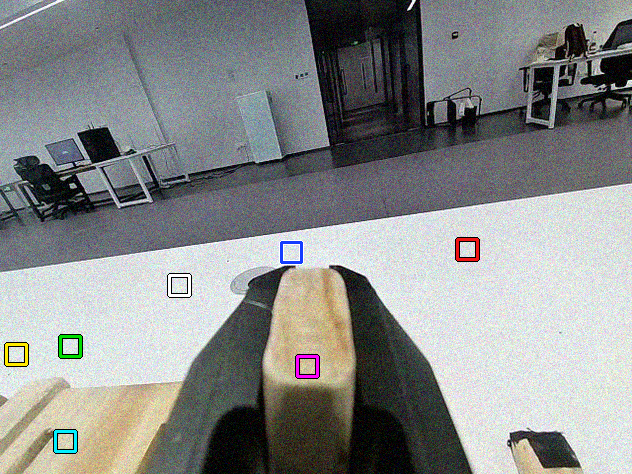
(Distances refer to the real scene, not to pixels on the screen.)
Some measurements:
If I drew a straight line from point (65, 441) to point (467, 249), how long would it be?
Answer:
13.9 in.
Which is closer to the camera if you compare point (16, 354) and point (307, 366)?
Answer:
Point (307, 366).
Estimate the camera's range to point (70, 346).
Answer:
11.8 in.
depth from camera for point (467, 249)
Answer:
12.3 in.
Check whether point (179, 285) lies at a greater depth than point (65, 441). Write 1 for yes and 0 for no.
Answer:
1
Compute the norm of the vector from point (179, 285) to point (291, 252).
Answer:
5.6 in.
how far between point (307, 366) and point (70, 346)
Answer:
13.7 in.
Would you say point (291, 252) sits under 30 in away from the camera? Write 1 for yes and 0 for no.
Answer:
1
